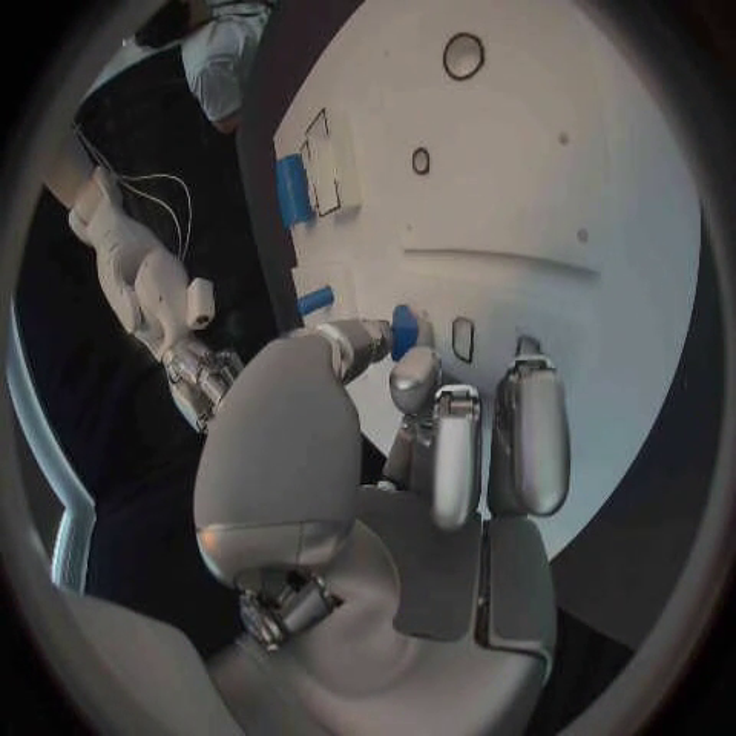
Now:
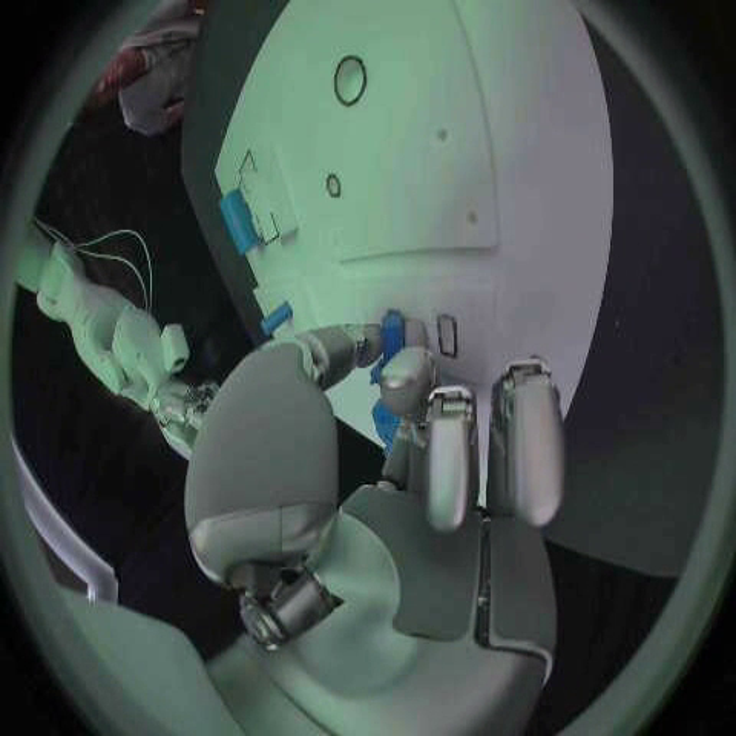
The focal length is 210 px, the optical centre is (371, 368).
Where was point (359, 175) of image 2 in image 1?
[456, 156]
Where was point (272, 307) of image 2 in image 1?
[309, 289]
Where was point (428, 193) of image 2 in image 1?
[537, 196]
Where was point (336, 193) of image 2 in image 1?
[423, 171]
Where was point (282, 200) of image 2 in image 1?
[350, 170]
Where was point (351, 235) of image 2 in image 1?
[431, 221]
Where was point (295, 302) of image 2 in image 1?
[338, 288]
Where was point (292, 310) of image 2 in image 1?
[333, 296]
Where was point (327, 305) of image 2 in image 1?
[377, 299]
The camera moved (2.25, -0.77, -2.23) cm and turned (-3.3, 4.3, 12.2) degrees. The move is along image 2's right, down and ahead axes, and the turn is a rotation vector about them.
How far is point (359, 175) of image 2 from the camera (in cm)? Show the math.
Match in image 1: (456, 156)
Lens distortion: too large to triangulate
Depth: about 9.4 cm
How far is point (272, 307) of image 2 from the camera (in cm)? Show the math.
Match in image 1: (309, 289)
Lens distortion: too large to triangulate
Depth: about 27.0 cm
